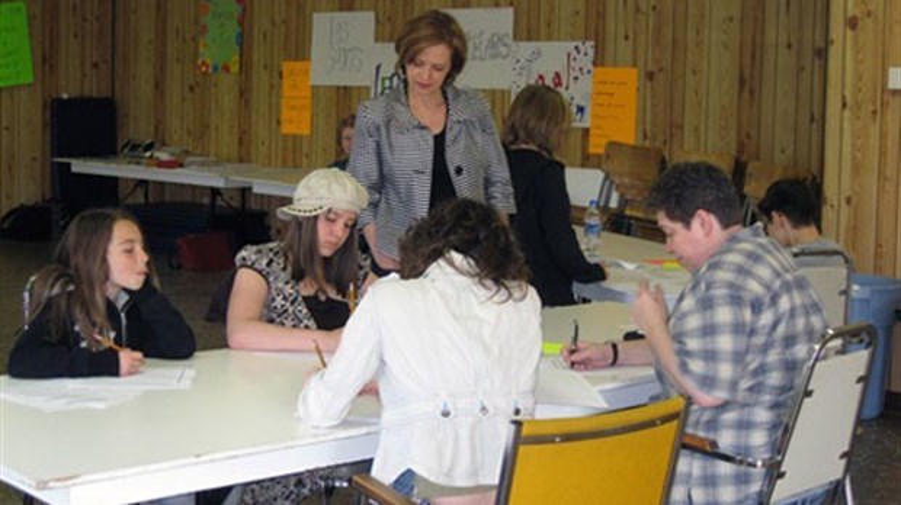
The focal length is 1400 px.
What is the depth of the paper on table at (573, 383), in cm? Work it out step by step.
Edges: (535, 400), (608, 405)
Actual size ~ 17.2 cm
Size in pixels = sqrt((608 - 535)**2 + (405 - 400)**2) = 73 px
Depth = focal length * actual size / size in pixels = 1400 * 17.2 / 73 = 329.9 cm
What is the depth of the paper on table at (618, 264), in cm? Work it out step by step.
Edges: (601, 262), (638, 265)
Actual size ~ 14.2 cm
Size in pixels = sqrt((638 - 601)**2 + (265 - 262)**2) = 37 px
Depth = focal length * actual size / size in pixels = 1400 * 14.2 / 37 = 537.3 cm
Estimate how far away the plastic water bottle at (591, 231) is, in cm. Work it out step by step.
Edges: (593, 199), (592, 255)
Actual size ~ 23.4 cm
Size in pixels = sqrt((593 - 592)**2 + (255 - 199)**2) = 56 px
Depth = focal length * actual size / size in pixels = 1400 * 23.4 / 56 = 585.0 cm
